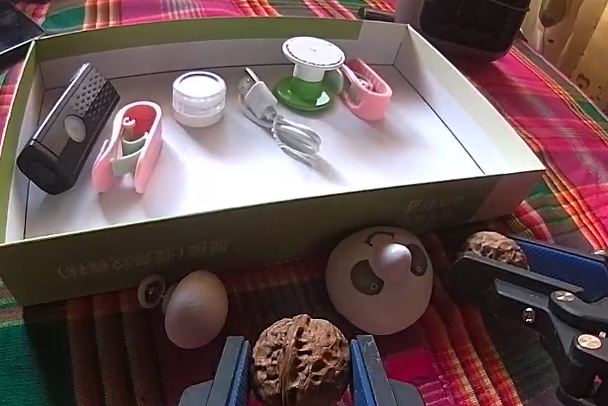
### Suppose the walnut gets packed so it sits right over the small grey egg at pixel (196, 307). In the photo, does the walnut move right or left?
left

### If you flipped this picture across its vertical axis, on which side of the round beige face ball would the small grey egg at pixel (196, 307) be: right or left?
right

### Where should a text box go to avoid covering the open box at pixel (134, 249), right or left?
right

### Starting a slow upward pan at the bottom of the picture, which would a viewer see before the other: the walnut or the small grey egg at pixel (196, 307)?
the walnut

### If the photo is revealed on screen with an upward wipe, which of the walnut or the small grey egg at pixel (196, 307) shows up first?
the walnut

